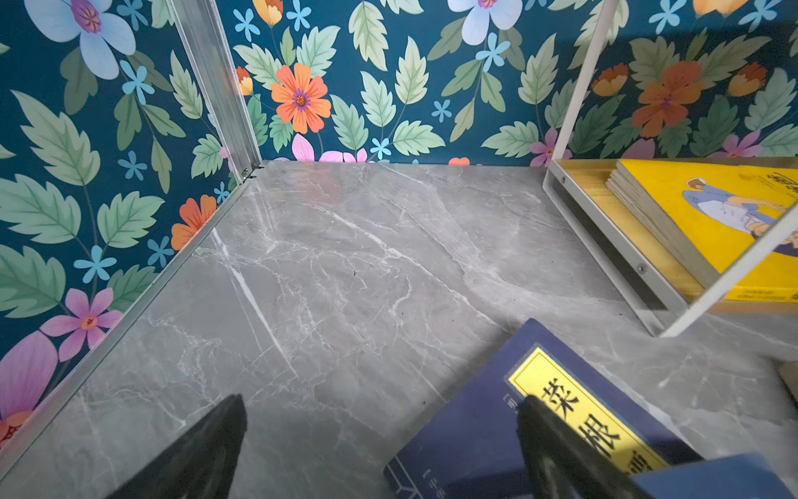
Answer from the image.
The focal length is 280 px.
Operator: If the photo were flipped vertically, which side would the yellow label near (541, 380) be on, right or left?
Robot: right
Operator: Picture a shutter sliding up over the image from the bottom. Which gets covered first: the yellow label near (541, 380) or the yellow book near (705, 208)?
Robot: the yellow label
Operator: If I poke the yellow book near (705, 208) on its right side, will it slide toward the centre of the photo?
Robot: yes
Operator: If you stood behind the lens, would the yellow book near (705, 208) be on your right compared to the yellow label near (541, 380)?
Robot: yes
